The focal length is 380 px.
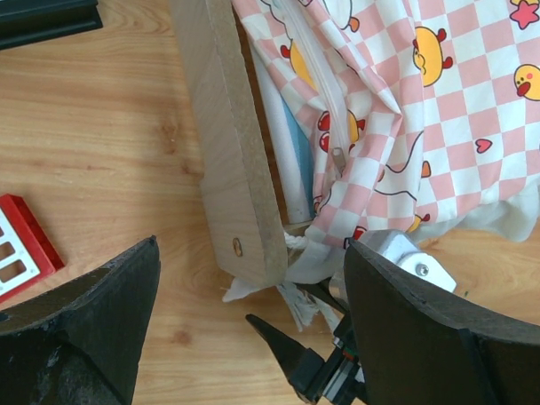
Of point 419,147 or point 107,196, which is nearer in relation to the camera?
point 419,147

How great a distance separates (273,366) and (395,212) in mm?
191

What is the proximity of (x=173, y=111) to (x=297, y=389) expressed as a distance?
235mm

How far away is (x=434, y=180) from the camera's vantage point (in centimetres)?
24.8

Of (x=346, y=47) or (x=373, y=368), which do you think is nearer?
(x=373, y=368)

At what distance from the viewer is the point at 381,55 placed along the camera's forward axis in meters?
0.232

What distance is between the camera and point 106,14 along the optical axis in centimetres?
31.2

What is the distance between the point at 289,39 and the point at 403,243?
145 mm

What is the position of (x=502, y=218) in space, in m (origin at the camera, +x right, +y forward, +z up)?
(0.180, 0.302, -0.013)

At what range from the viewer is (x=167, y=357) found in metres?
0.312

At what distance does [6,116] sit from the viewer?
285 millimetres

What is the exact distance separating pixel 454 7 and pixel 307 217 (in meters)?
0.159

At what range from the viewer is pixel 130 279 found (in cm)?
11.0

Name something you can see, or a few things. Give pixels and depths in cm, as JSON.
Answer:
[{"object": "cushion", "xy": [440, 92], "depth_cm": 24.7}]

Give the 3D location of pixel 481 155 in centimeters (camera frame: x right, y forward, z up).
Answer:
(13.2, 24.3, 2.9)

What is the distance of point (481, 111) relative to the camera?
23.9cm

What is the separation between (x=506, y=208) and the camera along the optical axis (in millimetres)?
283

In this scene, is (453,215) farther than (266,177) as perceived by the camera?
Yes
